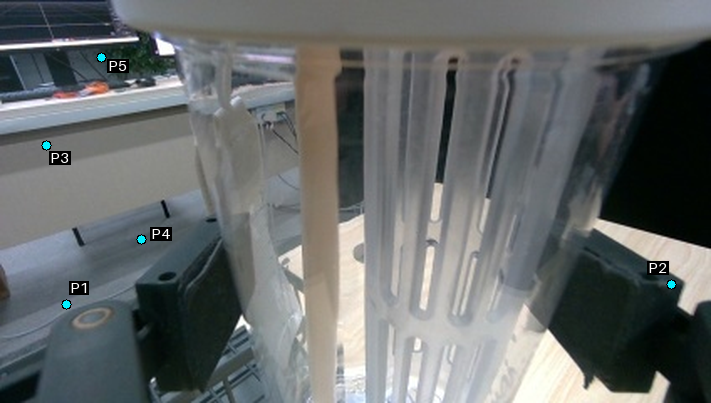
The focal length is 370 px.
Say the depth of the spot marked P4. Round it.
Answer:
189 cm
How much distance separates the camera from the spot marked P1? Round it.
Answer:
146 cm
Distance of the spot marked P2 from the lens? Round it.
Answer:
6 cm
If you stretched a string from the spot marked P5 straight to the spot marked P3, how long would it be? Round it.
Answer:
95 cm
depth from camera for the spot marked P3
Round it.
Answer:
119 cm
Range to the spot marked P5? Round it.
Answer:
189 cm
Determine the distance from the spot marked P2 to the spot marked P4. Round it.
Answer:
218 cm
